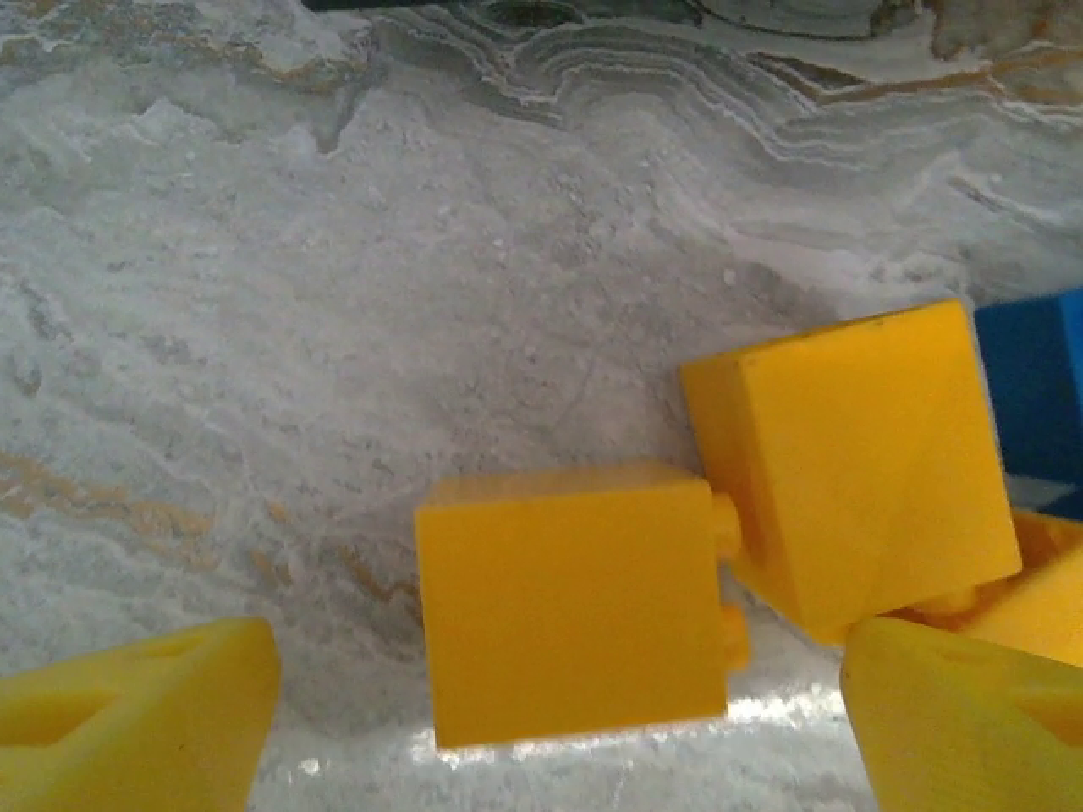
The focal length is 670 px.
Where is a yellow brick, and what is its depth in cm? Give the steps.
Location: (848, 440)
Edge pixels: (819, 329), (890, 610)
Apparent size = sqrt((890 - 819)**2 + (610 - 329)**2) = 290 px
Actual size ~ 3.9 cm
Depth = focal length * actual size / apparent size = 670 * 3.9 / 290 = 9.0 cm
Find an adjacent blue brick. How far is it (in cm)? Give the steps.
Location: (1033, 337)
Edge pixels: (1028, 300), (1028, 476)
Apparent size = 476 - 300 = 176 px
Actual size ~ 3.1 cm
Depth = focal length * actual size / apparent size = 670 * 3.1 / 176 = 11.8 cm
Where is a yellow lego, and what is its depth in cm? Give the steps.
Location: (577, 618)
Edge pixels: (423, 615), (718, 589)
Apparent size = sqrt((718 - 423)**2 + (615 - 589)**2) = 296 px
Actual size ~ 3.8 cm
Depth = focal length * actual size / apparent size = 670 * 3.8 / 296 = 8.6 cm
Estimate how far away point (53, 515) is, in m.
0.110
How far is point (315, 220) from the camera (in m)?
0.112
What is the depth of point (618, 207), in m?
0.116
